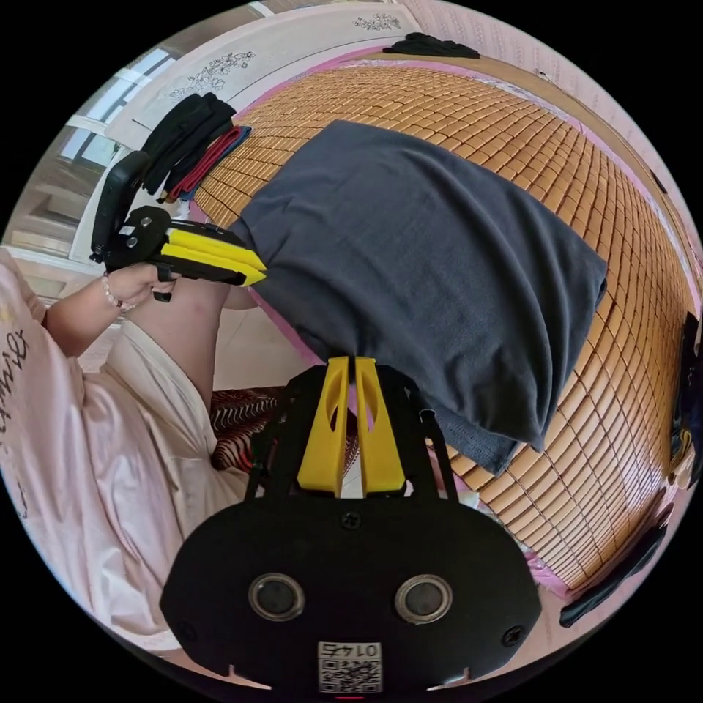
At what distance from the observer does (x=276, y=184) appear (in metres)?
0.24

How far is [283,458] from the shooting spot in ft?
0.21

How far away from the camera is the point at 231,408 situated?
1.123 feet

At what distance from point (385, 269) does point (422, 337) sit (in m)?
0.08

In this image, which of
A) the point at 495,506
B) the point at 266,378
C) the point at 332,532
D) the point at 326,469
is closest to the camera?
the point at 332,532

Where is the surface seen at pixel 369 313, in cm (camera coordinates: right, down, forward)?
(1.5, -4.0, 18.3)

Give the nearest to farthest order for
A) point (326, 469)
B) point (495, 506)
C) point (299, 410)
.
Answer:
point (326, 469), point (299, 410), point (495, 506)

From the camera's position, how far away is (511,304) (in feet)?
0.50

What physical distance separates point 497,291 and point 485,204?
11.2cm

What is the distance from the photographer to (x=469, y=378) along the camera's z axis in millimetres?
162

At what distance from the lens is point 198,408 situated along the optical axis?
253 millimetres

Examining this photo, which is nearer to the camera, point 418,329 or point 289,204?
point 418,329

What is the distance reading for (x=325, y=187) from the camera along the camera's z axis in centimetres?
21.7

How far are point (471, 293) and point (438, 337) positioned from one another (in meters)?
0.05

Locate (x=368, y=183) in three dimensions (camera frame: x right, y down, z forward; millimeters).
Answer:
(20, -217, 201)

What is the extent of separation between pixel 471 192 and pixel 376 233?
0.427 ft

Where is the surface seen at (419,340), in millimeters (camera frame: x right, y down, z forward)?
(59, -15, 174)

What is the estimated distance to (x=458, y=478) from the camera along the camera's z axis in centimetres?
16.3

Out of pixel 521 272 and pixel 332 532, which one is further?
pixel 521 272

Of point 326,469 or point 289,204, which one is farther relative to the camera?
point 289,204

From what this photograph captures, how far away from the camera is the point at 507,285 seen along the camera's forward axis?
15.3 cm

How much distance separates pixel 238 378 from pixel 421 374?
1021mm

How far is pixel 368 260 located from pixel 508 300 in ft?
0.47
